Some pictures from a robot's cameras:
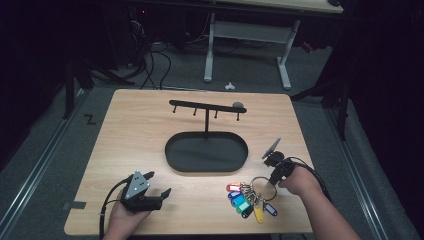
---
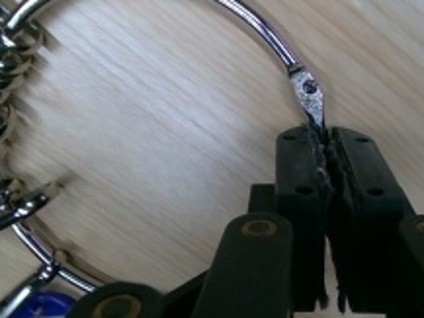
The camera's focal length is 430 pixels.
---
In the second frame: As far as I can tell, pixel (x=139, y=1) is 103mm from the camera.
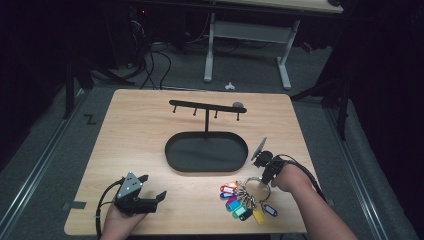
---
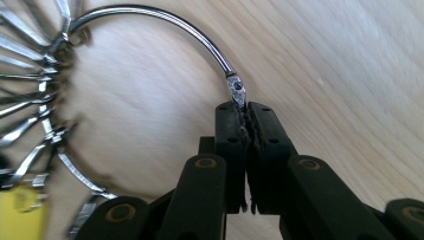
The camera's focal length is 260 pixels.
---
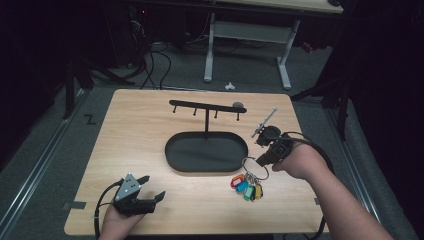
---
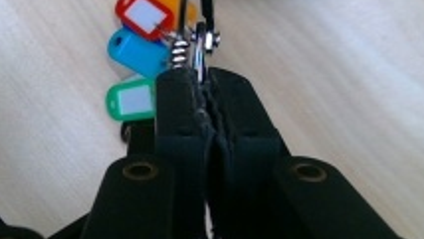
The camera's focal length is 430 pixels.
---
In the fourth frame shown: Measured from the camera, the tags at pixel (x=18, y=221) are 135mm away.
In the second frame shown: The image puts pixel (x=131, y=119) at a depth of 113mm.
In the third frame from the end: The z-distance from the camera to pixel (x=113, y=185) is 127mm.
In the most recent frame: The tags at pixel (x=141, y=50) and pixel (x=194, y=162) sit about 176mm from each other.
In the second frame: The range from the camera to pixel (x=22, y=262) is 130mm.
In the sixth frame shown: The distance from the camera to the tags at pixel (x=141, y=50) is 245mm.
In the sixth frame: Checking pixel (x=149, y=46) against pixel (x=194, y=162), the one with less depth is pixel (x=194, y=162).
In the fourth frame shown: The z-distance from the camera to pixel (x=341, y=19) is 96mm.
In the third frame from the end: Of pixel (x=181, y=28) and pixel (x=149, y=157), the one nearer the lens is pixel (x=181, y=28).
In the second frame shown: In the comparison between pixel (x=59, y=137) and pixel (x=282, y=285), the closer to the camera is pixel (x=282, y=285).
